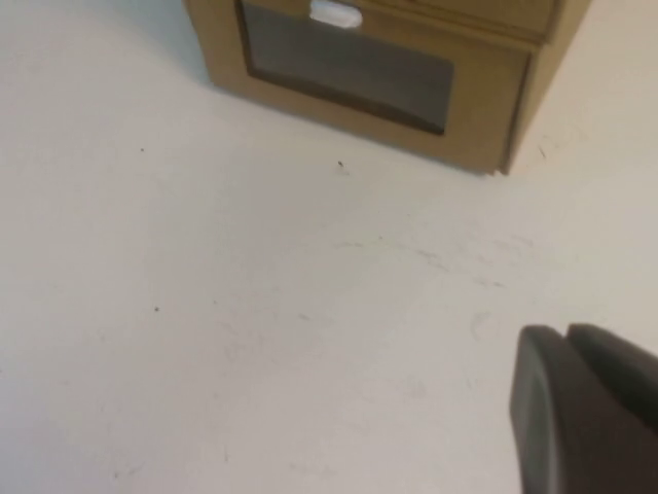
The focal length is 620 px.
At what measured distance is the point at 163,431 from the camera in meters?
0.447

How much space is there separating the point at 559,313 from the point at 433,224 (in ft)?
0.375

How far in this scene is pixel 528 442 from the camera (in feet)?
0.351

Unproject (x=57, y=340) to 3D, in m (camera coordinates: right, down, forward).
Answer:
(-0.208, 0.068, 0.494)

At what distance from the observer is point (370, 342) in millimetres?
455

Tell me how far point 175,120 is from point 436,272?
28.4 centimetres

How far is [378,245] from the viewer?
491 mm

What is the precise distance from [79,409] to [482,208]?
343 millimetres

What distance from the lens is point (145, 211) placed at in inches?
21.21

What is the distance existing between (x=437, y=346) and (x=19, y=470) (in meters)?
0.313

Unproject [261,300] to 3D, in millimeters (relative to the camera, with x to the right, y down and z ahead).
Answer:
(-46, 36, 484)

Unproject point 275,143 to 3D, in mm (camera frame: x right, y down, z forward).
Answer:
(-41, -98, 552)

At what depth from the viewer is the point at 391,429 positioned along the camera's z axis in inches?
16.70

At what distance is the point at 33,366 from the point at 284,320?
19.9cm

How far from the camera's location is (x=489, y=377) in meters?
0.431

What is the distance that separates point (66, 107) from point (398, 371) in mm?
412

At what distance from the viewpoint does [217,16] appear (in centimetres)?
48.1

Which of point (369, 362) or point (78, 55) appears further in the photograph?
point (78, 55)

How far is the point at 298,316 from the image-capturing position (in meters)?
0.473

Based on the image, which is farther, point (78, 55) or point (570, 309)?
point (78, 55)
